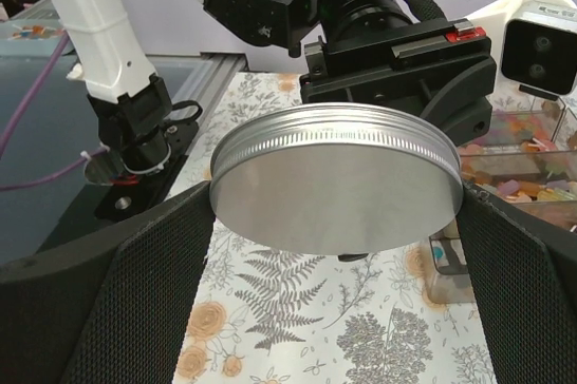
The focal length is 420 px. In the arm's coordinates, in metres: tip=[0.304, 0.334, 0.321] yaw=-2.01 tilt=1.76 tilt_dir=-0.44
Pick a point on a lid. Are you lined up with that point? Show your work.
Lid: at (330, 178)
Where the gripper would land if it went straight down: below the picture
Offset right in the picture ~ 0.000 m
Offset up in the picture ~ -0.021 m (measured parallel to the ground, though from here the point appears above the landing spot)
Picture right, in the arm's axes = (cos(yaw), sin(yaw)) = (cos(-2.01), sin(-2.01)) = (-0.425, -0.905)
Picture up, in the arm's axes = (-sin(yaw), cos(yaw)) = (0.905, -0.425)
Move = offset right * picture right + offset up * picture up = 0.000 * (-0.425, -0.905) + (-0.021) * (0.905, -0.425) = (-0.019, 0.009) m
Target = tip + move = (0.304, 0.334) + (-0.019, 0.009) = (0.285, 0.343) m
Distance to move = sqrt((-0.019)**2 + 0.009**2) = 0.021 m
Lined up (within 0.02 m)? 0.021 >= 0.02, so no
